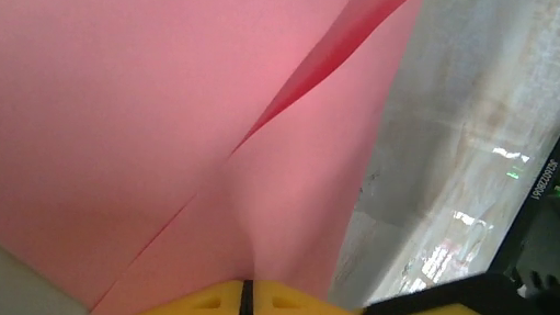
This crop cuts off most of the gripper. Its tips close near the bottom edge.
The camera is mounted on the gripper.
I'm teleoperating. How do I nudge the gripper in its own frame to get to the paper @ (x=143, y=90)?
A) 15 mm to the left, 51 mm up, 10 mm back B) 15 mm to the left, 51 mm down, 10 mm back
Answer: A
